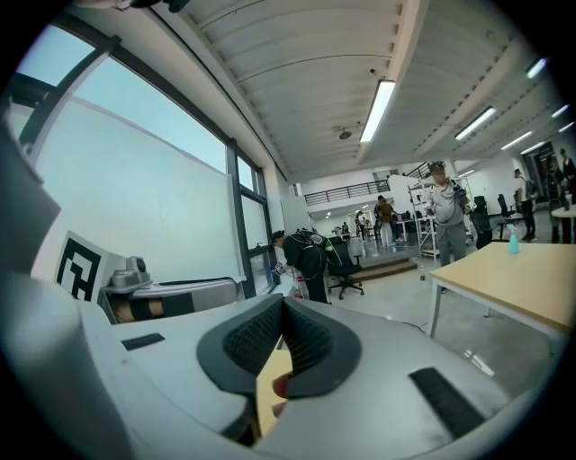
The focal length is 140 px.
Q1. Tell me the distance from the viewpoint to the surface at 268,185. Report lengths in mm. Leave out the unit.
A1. 2451

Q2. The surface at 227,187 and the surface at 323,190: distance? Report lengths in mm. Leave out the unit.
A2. 4059

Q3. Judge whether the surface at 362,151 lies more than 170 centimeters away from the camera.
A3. Yes

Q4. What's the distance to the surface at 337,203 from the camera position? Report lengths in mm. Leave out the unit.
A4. 4690

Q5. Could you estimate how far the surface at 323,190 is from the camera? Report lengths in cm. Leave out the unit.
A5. 481.8

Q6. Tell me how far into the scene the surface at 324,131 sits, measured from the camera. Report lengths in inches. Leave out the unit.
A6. 80.6

